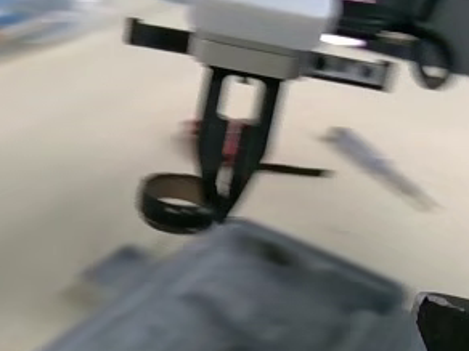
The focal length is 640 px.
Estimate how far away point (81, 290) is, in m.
0.336
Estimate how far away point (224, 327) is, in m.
0.312
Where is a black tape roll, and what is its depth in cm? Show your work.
Pixel: (171, 199)
Endpoints: (138, 203), (203, 203)
Size in pixels = 203 - 138 = 65 px
Actual size ~ 3.3 cm
Distance from the camera = focal length * actual size / size in pixels = 640 * 3.3 / 65 = 32.5 cm
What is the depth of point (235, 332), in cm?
31.1
